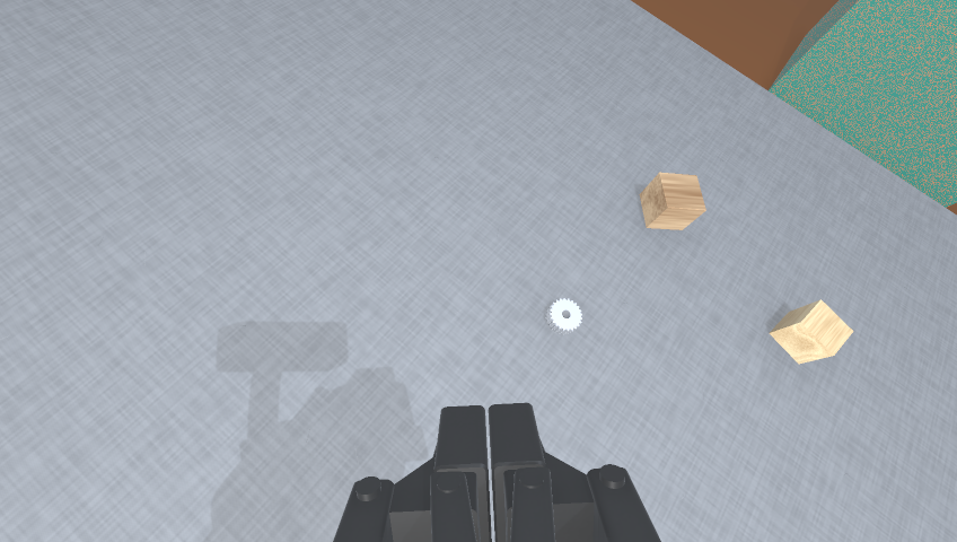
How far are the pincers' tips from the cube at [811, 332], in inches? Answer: Measured from the fingertips, the cube at [811, 332] is 12.8in away.
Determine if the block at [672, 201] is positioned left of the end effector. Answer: nope
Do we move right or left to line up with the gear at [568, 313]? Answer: The side of the gripper that the gear at [568, 313] is on is the right.
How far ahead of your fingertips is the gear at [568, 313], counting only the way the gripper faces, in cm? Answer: Looking down the gripper's axis, the fingertips are behind the gear at [568, 313] by 20.5cm.
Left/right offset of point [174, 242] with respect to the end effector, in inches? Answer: In the left-right direction, point [174, 242] is displaced from the claw by 8.4in left.
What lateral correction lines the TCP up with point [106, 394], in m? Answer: The lateral offset of point [106, 394] from the gripper fingertips is 0.224m left.
